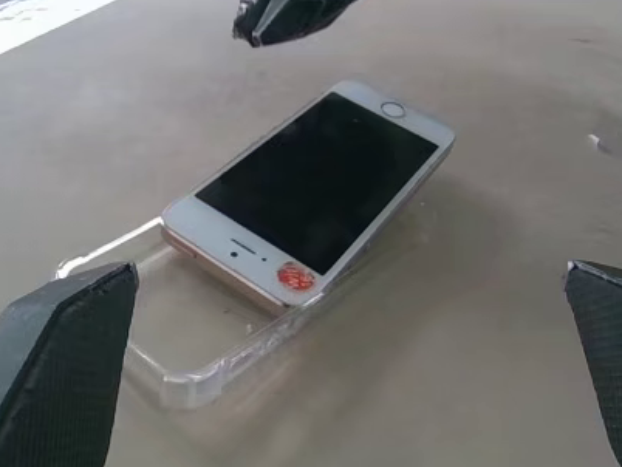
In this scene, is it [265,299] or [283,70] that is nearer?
[265,299]

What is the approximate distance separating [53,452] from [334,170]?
159 mm

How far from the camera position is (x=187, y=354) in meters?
0.170

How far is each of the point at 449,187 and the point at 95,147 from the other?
0.463 ft

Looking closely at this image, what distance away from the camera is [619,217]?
0.250 metres

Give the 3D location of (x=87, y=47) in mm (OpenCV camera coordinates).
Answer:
(-107, -89, 289)

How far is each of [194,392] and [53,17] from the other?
23.4cm

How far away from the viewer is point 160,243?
20.0cm

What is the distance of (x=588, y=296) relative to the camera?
0.097 m

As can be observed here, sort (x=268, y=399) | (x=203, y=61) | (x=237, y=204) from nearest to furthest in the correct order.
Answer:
(x=268, y=399)
(x=237, y=204)
(x=203, y=61)

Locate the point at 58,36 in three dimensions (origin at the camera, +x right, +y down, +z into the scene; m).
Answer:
(-0.123, -0.096, 0.292)

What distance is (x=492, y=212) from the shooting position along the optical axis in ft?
0.792

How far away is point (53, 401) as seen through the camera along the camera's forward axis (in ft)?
0.223

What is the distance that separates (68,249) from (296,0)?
0.109 m

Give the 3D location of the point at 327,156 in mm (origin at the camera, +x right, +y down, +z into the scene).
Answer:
(6, -27, 219)

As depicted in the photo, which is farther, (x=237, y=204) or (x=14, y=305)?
(x=237, y=204)

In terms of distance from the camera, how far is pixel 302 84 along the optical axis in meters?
0.292

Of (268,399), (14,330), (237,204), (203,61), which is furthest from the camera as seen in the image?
(203,61)

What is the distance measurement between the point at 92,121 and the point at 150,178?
0.144ft

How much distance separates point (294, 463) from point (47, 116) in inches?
6.83

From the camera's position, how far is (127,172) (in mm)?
225

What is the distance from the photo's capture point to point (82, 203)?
20.9 cm

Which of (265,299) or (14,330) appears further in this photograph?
(265,299)
